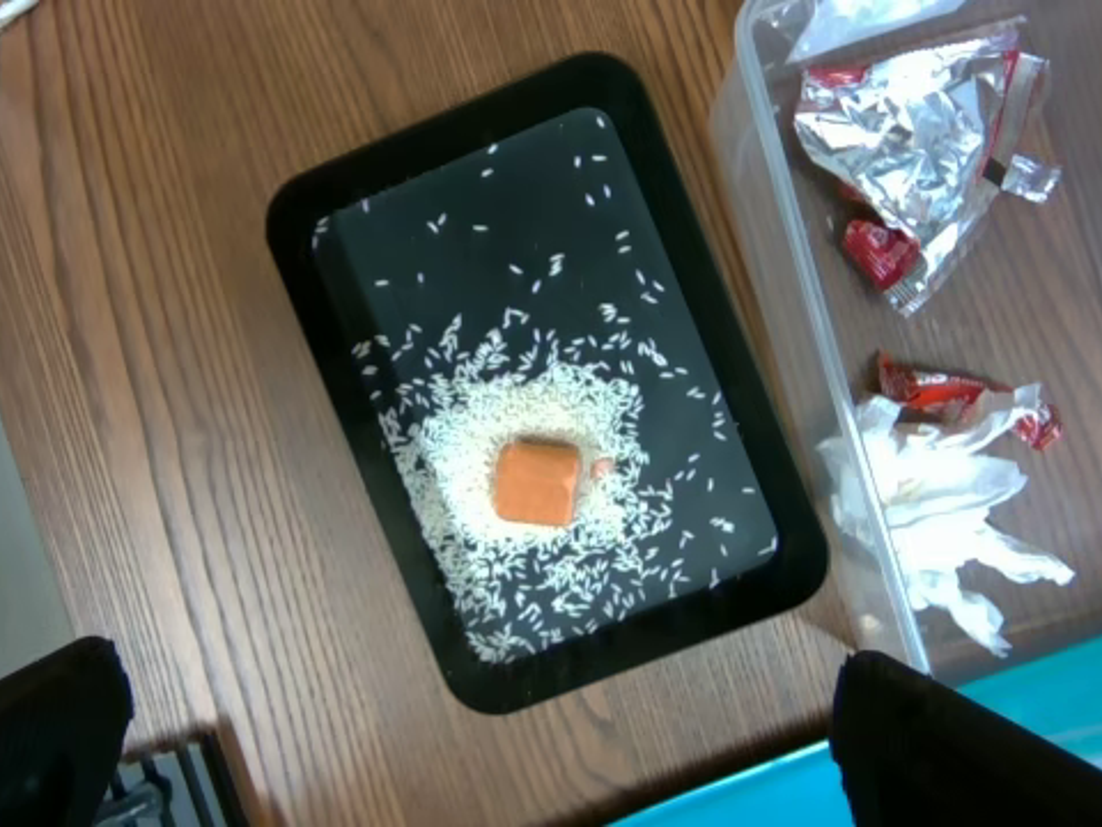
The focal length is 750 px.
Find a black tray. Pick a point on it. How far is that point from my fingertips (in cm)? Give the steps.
Where the fingertips would meet: at (474, 679), depth ≈ 9.5 cm
Black tray: at (588, 81), depth ≈ 36.6 cm
Ahead = object depth − fingertip depth = 36.6 − 9.5 = 27.1 cm
Right of the fingertips ≈ 5.4 cm
Down from the fingertips ≈ -19.8 cm
Total distance = √(ahead² + right² + down²) = √(27.1² + 5.4² + (-19.8)²) = 34.0 cm
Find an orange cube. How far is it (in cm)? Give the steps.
Location: (538, 469)
Edge pixels: (497, 479), (575, 487)
Size in the image = √((575 − 497)² + (487 − 479)²) = 78 px
Actual size ≈ 3.7 cm
Depth = focal length × actual size ÷ size in the image = 750 × 3.7 ÷ 78 = 35.6 cm
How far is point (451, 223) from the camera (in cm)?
37.9
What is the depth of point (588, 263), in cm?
37.4
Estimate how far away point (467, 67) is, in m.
0.378
